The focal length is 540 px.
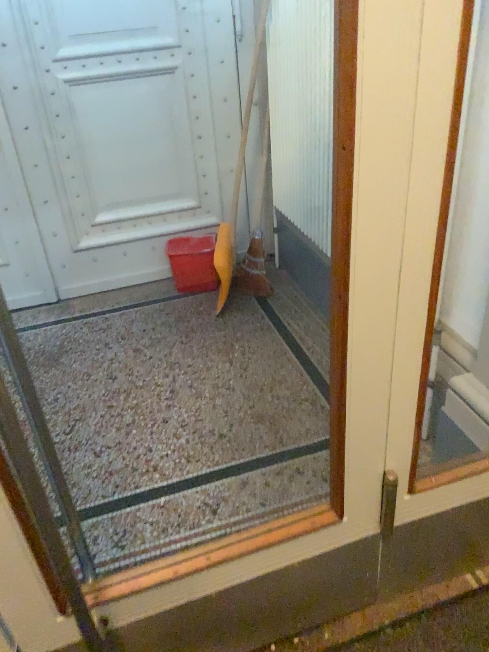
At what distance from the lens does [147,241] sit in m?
3.17

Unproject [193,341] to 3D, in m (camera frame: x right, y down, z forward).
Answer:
(-0.25, 0.11, 2.73)

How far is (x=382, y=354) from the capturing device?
1.03m

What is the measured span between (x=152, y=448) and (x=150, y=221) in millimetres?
1477

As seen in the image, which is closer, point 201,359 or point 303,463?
point 303,463

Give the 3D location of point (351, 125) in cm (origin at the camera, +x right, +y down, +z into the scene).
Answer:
(16, -28, 79)

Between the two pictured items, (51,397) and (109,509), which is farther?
(51,397)

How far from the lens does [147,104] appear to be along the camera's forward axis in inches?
113

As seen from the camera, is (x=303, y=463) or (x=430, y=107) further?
(x=303, y=463)

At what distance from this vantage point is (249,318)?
2.90 metres

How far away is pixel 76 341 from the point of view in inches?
110

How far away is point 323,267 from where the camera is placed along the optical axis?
105 inches

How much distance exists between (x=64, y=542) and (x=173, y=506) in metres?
0.59

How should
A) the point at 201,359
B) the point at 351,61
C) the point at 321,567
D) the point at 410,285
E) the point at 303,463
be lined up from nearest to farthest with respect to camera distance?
the point at 351,61, the point at 410,285, the point at 321,567, the point at 303,463, the point at 201,359

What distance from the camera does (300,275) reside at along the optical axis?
2.99 metres

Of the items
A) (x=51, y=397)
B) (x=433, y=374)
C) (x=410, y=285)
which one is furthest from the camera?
(x=51, y=397)

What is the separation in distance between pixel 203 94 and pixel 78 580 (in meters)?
2.40

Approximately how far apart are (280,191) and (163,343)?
1.02m

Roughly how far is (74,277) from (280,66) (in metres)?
1.55

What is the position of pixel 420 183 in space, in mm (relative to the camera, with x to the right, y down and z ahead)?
(285, -218, 872)

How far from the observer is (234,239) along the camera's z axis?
3354mm

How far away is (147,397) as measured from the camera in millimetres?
2359

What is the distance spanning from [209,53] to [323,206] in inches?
41.6
